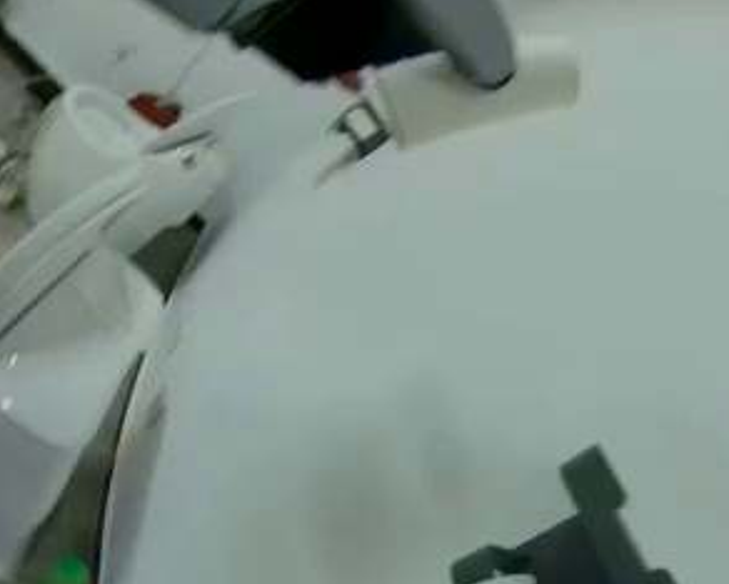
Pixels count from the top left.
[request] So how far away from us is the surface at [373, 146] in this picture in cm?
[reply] 99.8
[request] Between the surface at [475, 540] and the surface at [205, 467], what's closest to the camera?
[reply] surface at [475, 540]
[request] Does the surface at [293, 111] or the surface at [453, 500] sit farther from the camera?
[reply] surface at [293, 111]
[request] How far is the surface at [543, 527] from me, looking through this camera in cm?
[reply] 18.2
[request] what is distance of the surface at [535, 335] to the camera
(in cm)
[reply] 29.0
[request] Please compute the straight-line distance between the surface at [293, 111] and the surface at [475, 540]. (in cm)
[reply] 184.6
